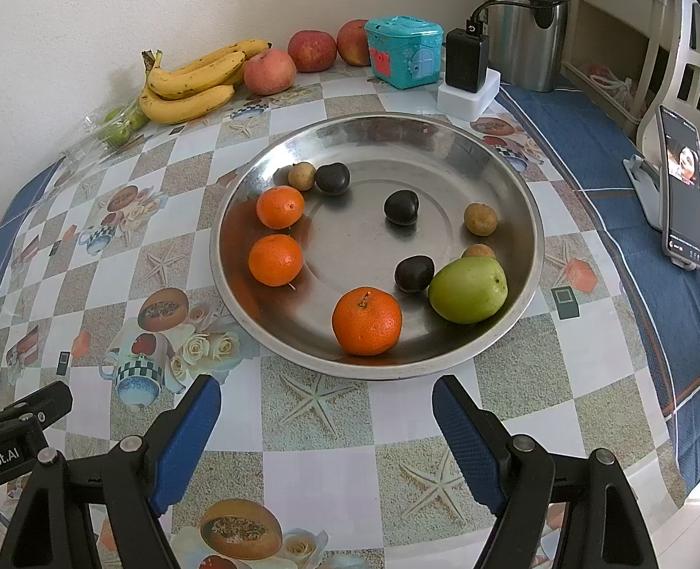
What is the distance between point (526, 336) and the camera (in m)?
0.186

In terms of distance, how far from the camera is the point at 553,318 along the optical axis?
189 mm

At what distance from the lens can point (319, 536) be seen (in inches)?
5.36

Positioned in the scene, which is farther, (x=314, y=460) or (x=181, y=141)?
(x=181, y=141)

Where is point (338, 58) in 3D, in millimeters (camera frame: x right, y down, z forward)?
(-11, -374, 429)

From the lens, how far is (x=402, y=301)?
20.7cm

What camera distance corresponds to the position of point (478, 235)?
22.2 cm

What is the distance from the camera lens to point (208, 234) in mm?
259

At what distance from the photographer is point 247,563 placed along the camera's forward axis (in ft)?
0.410

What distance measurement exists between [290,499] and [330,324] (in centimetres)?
11.3

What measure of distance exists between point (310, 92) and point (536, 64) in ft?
1.115

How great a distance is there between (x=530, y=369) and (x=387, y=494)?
0.116 metres

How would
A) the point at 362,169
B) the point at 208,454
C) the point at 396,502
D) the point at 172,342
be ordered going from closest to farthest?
the point at 396,502
the point at 208,454
the point at 172,342
the point at 362,169

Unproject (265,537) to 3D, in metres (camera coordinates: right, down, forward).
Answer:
(-0.045, 0.146, 0.135)

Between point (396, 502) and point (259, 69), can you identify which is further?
point (259, 69)

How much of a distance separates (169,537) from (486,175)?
14.13 inches

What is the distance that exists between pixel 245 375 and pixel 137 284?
14.7cm

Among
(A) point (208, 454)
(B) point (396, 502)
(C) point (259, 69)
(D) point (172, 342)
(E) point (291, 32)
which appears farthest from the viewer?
(E) point (291, 32)

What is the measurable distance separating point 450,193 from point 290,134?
0.149 meters

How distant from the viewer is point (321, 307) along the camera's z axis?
21.1cm

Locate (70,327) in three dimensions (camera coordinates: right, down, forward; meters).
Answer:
(-0.283, 0.042, 0.228)

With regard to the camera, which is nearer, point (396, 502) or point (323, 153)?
point (396, 502)

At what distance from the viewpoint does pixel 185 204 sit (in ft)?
0.932
